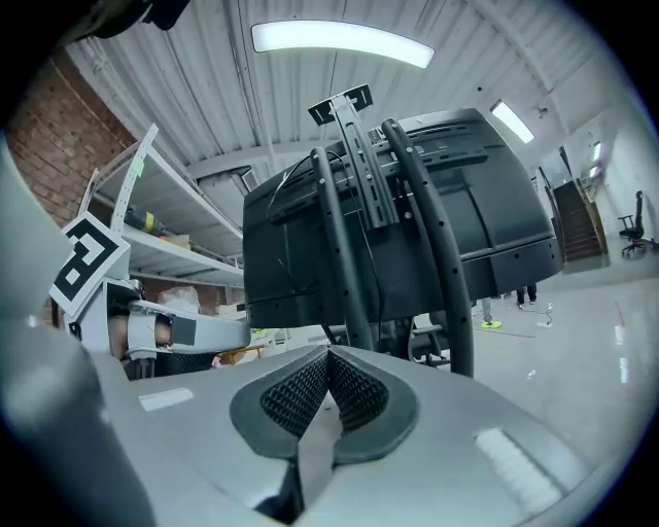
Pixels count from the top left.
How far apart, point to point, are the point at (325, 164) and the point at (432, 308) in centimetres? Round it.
45
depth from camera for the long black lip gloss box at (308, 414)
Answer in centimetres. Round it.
Not in the image
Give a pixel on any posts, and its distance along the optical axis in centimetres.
(345, 257), 32 centimeters
